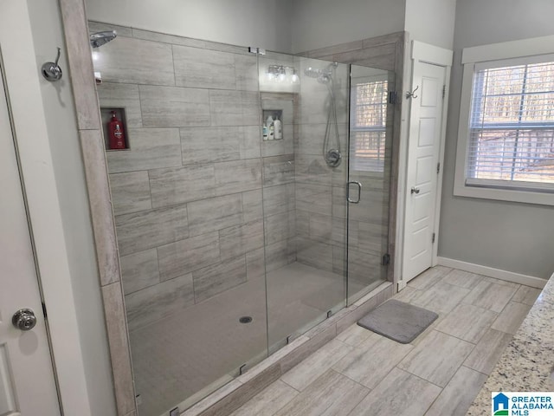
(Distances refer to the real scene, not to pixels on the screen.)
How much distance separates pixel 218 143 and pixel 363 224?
153cm

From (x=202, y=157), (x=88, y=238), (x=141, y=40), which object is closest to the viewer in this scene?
(x=88, y=238)

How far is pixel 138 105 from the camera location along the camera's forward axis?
2551 mm

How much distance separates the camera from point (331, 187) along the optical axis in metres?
3.42

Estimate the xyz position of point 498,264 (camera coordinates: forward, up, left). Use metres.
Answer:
(3.59, -0.57, -2.22)

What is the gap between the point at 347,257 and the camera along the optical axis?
3.39m

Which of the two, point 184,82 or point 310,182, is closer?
point 184,82

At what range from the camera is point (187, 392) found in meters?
2.07

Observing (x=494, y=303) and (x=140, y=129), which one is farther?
(x=494, y=303)

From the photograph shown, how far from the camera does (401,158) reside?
3.20m

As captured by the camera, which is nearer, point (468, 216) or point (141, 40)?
point (141, 40)

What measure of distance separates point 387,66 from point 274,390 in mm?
2694

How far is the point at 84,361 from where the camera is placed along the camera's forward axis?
1.43 meters

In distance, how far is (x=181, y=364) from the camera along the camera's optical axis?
239cm

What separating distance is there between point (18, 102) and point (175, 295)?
7.08 feet

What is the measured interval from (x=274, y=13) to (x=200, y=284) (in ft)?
8.78

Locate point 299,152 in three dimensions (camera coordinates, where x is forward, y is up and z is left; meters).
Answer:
(3.55, 0.55, -0.22)

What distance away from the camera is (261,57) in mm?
3016

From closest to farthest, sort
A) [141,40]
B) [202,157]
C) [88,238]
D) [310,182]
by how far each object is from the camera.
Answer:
[88,238] < [141,40] < [202,157] < [310,182]

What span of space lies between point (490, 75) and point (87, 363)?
3.83 m

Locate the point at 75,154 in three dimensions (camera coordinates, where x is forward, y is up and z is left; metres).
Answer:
(1.30, 0.19, 0.73)

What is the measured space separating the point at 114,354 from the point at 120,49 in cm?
194

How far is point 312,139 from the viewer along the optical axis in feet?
11.3
